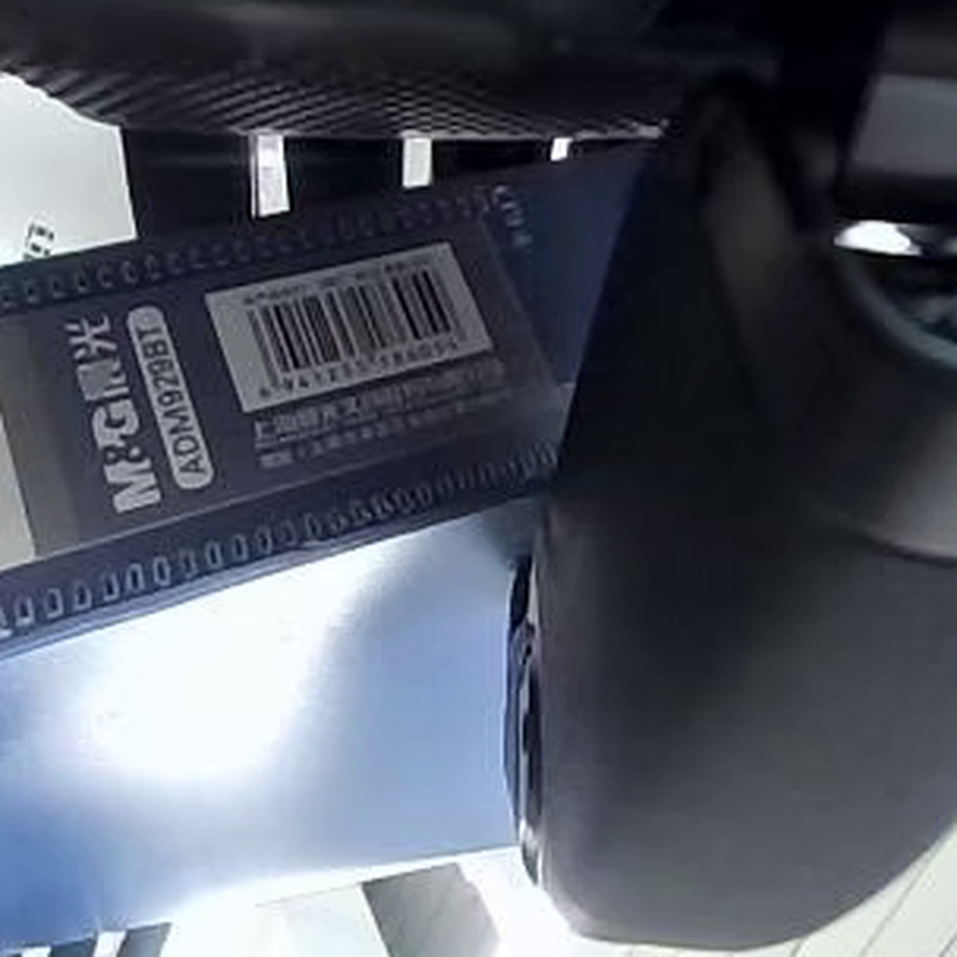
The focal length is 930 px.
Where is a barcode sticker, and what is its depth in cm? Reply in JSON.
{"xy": [351, 325], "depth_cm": 8.9}
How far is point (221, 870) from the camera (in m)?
0.128
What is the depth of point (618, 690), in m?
0.060
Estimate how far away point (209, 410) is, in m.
0.085
